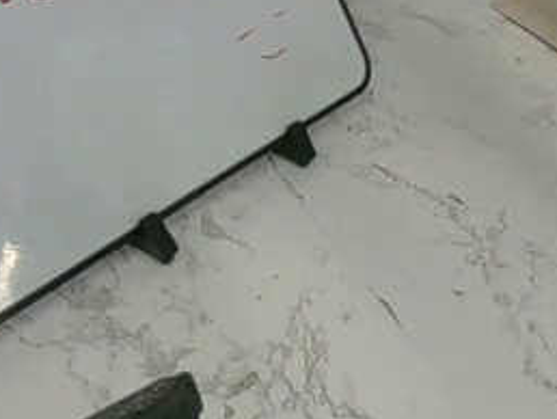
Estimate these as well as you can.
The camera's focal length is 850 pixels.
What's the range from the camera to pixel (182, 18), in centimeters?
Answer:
61.9 centimeters.
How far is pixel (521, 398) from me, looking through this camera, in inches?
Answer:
20.5 inches.
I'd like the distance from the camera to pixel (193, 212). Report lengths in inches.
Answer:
24.9 inches.
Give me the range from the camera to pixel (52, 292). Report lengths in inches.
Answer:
22.5 inches.
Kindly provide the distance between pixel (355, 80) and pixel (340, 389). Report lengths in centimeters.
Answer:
28.6 centimeters.
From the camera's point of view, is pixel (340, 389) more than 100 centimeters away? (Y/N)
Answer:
N.
